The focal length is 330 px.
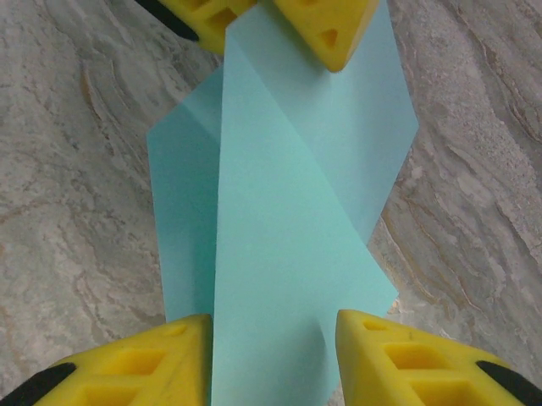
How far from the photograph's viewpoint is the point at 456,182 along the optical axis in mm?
172

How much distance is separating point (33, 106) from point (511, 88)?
275mm

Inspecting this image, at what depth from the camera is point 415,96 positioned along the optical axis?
187 mm

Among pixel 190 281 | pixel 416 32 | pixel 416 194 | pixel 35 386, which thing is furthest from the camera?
pixel 416 32

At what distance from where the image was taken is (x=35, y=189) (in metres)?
0.106

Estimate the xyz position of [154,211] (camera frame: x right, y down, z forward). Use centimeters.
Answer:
(-4.1, 0.3, 11.6)

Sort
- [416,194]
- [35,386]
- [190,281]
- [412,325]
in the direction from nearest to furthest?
[35,386]
[190,281]
[412,325]
[416,194]

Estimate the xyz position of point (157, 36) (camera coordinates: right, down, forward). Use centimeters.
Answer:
(-5.1, -7.3, 14.4)

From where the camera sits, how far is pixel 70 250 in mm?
103

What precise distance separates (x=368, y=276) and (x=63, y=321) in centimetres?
10.7

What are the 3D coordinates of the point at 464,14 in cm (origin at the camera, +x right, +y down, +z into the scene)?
(14.2, -14.0, 24.2)

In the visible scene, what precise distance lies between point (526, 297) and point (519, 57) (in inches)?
7.39

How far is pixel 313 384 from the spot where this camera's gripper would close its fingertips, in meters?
0.031

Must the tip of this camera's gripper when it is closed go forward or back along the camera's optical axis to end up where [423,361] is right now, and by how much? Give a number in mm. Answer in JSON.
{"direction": "back", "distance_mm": 22}

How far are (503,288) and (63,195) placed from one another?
19.0cm

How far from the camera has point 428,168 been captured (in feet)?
0.555

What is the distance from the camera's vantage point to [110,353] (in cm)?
6.9

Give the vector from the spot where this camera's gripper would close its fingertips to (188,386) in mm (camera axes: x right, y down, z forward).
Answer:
(-19, 3, -24)

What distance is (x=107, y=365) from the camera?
66 mm

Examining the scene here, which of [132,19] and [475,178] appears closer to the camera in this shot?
[132,19]

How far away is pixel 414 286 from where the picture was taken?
140 mm

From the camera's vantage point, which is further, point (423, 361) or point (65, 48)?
point (65, 48)

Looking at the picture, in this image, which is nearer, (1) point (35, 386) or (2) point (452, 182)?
(1) point (35, 386)

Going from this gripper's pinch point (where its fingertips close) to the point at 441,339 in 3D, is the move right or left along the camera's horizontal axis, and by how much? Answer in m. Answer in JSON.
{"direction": "right", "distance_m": 0.036}

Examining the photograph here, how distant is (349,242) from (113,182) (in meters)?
0.090

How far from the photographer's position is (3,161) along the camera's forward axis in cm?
10.6

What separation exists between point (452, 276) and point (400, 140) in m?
0.069
